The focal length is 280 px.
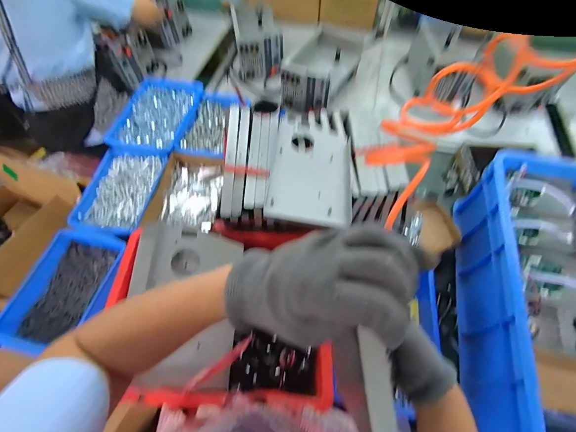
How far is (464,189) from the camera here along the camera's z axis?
767 millimetres

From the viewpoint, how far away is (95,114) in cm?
91.7

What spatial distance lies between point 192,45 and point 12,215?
1051 mm

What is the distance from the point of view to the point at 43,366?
227 mm

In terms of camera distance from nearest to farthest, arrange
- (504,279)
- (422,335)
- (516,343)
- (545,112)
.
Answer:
(422,335), (516,343), (504,279), (545,112)

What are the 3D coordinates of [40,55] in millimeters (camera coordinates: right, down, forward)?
(-718, -466, 799)

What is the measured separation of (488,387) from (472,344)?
80 mm

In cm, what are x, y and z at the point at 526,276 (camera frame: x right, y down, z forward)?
(43.0, 10.9, 50.0)

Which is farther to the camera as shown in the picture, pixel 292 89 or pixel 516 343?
pixel 292 89

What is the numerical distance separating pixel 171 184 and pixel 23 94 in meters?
0.580

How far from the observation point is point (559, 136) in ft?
2.774

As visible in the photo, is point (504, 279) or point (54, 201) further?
point (54, 201)

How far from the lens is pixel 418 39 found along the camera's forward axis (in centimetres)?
100.3

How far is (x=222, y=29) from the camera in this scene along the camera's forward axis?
1.318 metres

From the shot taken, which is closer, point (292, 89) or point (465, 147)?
point (465, 147)

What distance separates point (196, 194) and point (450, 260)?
2.226 feet

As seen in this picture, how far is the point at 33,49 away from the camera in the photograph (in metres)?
0.780

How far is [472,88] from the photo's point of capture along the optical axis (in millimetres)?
911

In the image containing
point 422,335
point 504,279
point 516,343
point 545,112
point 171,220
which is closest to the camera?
point 422,335

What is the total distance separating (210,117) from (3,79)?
23.26 inches

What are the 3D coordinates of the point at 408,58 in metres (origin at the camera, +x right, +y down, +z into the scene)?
(0.457, -0.598, 1.048)

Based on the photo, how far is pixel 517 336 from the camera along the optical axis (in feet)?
1.421

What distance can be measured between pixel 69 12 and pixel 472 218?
1.224 meters
